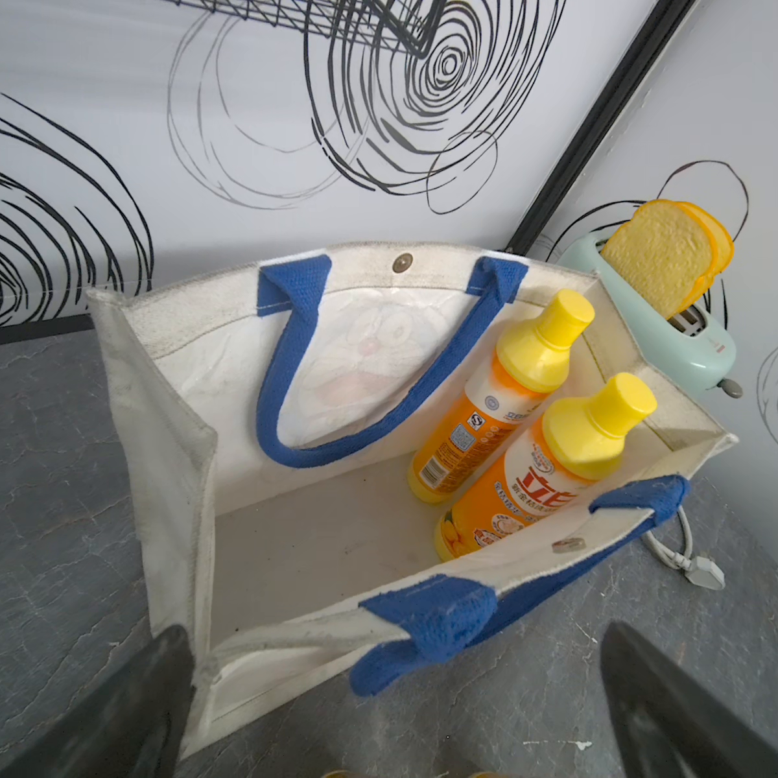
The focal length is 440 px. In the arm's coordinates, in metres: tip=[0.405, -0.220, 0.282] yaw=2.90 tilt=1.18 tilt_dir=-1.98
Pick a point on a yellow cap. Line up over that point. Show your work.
Yellow cap: pixel (565, 317)
Spot straight below the gripper: (249, 725)
Gap right in the image ≈ 0.128 m
Gap up in the image ≈ 0.183 m
Image right, in the arm's axes = (cos(yaw), sin(yaw)) = (cos(2.90), sin(2.90)) = (-0.971, 0.239)
Image up, in the arm's axes = (-sin(yaw), cos(yaw)) = (-0.239, -0.971)
Move = gap right × image right + gap up × image up = 0.128 × (-0.971, 0.239) + 0.183 × (-0.239, -0.971) = (-0.168, -0.147) m
Goal = tip + move = (0.405, -0.220) + (-0.168, -0.147) = (0.237, -0.367) m
Distance to move = √((-0.168)² + (-0.147)²) = 0.223 m
Lined up before moving (within 0.02 m)? 0.223 ≥ 0.02, so no
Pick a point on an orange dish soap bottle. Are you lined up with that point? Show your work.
Orange dish soap bottle: pixel (509, 384)
Spot straight below the gripper: (249, 725)
Gap right in the image ≈ 0.123 m
Gap up in the image ≈ 0.175 m
Image right, in the arm's axes = (cos(yaw), sin(yaw)) = (cos(2.90), sin(2.90)) = (-0.971, 0.239)
Image up, in the arm's axes = (-sin(yaw), cos(yaw)) = (-0.239, -0.971)
Move = gap right × image right + gap up × image up = 0.123 × (-0.971, 0.239) + 0.175 × (-0.239, -0.971) = (-0.161, -0.141) m
Goal = tip + move = (0.405, -0.220) + (-0.161, -0.141) = (0.244, -0.361) m
Distance to move = √((-0.161)² + (-0.141)²) = 0.214 m
Lined up (within 0.02 m)? 0.214 ≥ 0.02, so no
